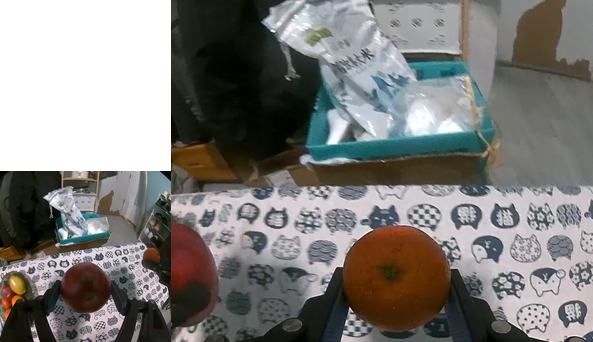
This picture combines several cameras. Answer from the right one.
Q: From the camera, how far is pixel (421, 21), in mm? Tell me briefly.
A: The camera is separated from pixel (421, 21) by 584 millimetres.
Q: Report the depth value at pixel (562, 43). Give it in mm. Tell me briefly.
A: Pixel (562, 43) has a depth from the camera of 1190 millimetres.
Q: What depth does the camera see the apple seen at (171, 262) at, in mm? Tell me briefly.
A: Relative to the camera, the apple seen at (171, 262) sits at a depth of 115 millimetres.
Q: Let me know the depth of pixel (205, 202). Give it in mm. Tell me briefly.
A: Pixel (205, 202) appears at a camera distance of 396 millimetres.
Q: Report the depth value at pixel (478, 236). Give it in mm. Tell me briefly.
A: The distance from the camera to pixel (478, 236) is 302 millimetres.
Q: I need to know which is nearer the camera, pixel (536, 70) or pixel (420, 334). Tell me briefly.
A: Comparing how far pixel (536, 70) and pixel (420, 334) are from the camera, the nearer is pixel (420, 334).
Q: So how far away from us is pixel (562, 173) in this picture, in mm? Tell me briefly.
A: Looking through the camera, pixel (562, 173) is about 814 millimetres away.
